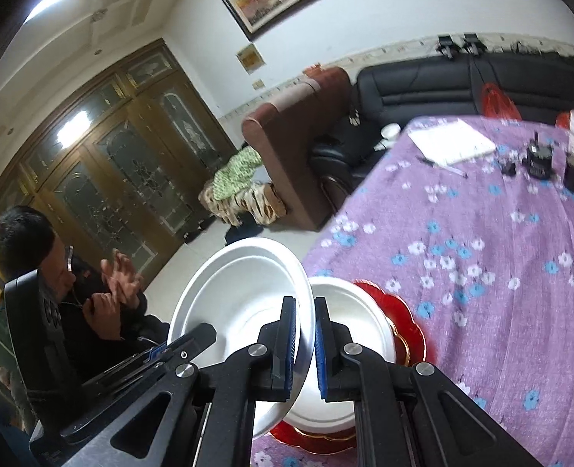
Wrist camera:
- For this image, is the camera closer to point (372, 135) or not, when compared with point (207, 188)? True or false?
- true
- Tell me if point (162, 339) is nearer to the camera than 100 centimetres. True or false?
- true
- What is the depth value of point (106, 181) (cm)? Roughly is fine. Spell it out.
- two hundred sixteen centimetres
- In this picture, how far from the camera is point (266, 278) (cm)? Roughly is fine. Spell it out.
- sixteen centimetres
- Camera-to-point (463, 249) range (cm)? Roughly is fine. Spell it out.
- twenty-six centimetres
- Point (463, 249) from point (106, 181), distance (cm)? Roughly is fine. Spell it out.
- three hundred eleven centimetres
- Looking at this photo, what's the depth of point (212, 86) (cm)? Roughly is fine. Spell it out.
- two hundred sixty-one centimetres
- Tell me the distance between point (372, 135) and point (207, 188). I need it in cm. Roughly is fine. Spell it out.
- one hundred seventy-eight centimetres
